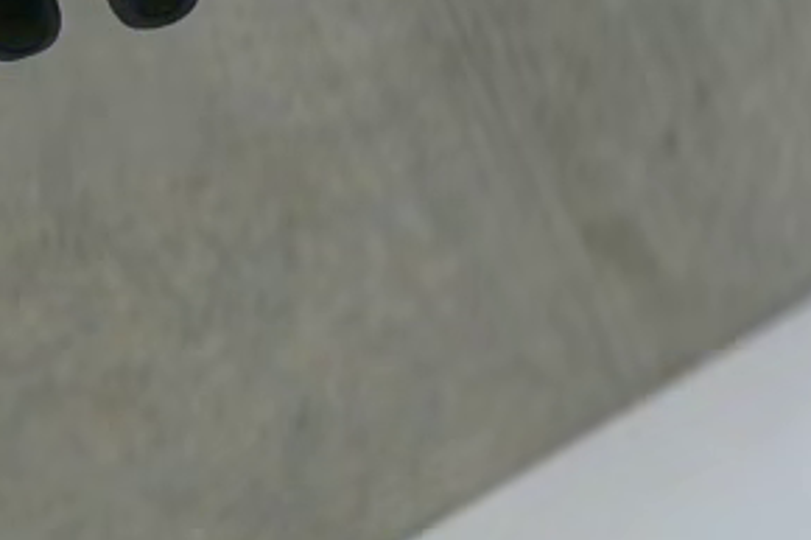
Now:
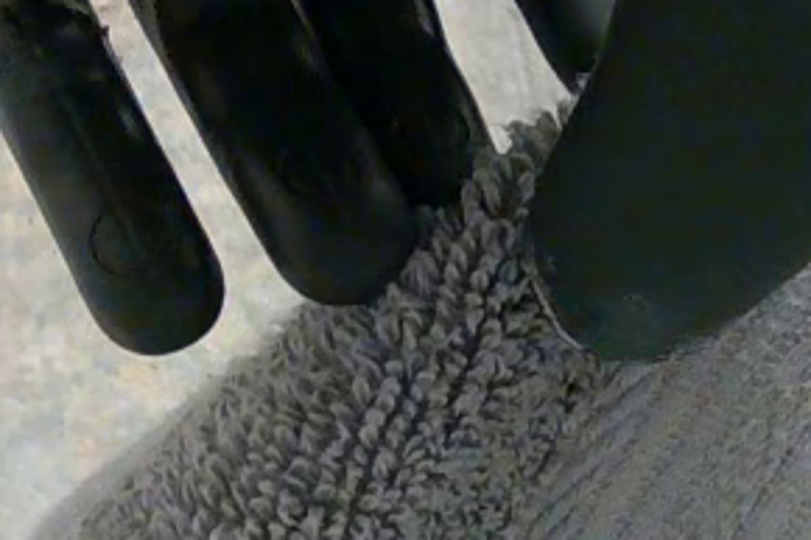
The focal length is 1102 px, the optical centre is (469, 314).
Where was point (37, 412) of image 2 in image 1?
[30, 384]
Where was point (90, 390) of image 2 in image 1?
[78, 351]
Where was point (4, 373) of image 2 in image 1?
out of view
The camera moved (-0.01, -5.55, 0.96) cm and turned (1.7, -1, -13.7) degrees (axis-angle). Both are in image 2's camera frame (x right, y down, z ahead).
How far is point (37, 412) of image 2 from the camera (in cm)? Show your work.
Same point in image 1: (30, 384)
Lens distortion: small
Corrected for the turn = (30, 384) rotated by (-1.7, 1, 13.7) degrees = (44, 313)
Parallax in y = 313 - 412 = -99 px
Pixels from centre = 313 - 314 = -1 px
Depth = (focal length * move down - pixels from centre * move ahead) / parallax = (1102 * (-5.55) - (-1) * 0.96) / (-99) = (-6116.1 - (-0.96)) / (-99) = -6115.14 / (-99) = 61.8 cm
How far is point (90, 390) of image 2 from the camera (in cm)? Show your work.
Same point in image 1: (78, 351)
Lens distortion: small
Corrected for the turn = (78, 351) rotated by (-1.7, 1, 13.7) degrees = (98, 292)
Parallax in y = 292 - 390 = -98 px
Pixels from centre = 292 - 314 = -22 px
Depth = (focal length * move down - pixels from centre * move ahead) / parallax = (1102 * (-5.55) - (-22) * 0.96) / (-98) = (-6116.1 - (-21.12)) / (-98) = -6094.98 / (-98) = 62.2 cm
